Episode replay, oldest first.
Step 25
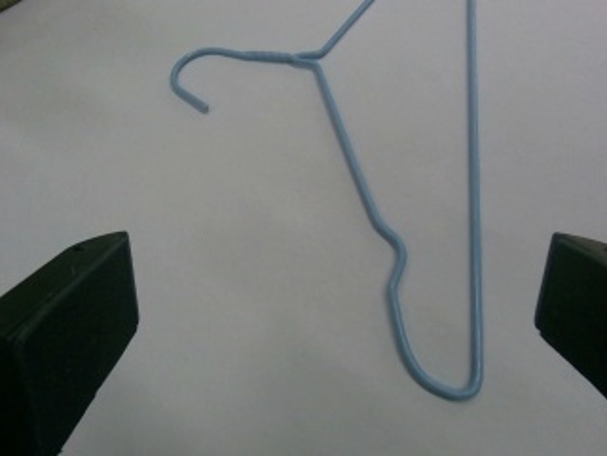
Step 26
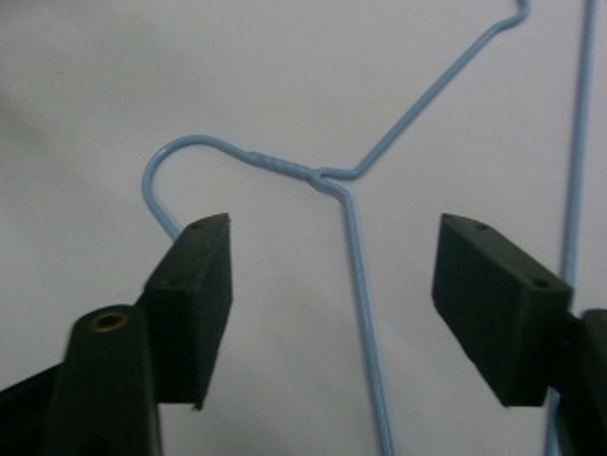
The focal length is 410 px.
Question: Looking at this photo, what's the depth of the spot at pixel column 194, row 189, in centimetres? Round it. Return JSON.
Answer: {"estimate_cm": 20}

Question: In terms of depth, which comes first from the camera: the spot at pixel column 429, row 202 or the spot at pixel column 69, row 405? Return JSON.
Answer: {"estimate": "spot at pixel column 69, row 405"}

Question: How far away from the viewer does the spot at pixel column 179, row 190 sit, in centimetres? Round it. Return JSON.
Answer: {"estimate_cm": 20}

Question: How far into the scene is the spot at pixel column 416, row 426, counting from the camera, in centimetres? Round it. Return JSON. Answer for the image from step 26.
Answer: {"estimate_cm": 16}

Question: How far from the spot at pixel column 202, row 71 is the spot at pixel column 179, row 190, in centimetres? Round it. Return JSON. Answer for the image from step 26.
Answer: {"estimate_cm": 8}

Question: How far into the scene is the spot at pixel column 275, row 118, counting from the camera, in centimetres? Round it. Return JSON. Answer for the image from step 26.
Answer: {"estimate_cm": 22}

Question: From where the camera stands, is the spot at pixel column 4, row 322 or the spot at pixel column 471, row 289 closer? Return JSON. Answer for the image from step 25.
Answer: {"estimate": "spot at pixel column 4, row 322"}

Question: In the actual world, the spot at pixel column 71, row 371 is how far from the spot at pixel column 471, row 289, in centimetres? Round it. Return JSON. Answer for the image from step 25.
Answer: {"estimate_cm": 18}

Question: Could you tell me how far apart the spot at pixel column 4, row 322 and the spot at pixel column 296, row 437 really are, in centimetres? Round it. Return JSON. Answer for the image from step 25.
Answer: {"estimate_cm": 14}

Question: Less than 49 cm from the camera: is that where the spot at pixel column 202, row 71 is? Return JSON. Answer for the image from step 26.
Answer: {"estimate": true}

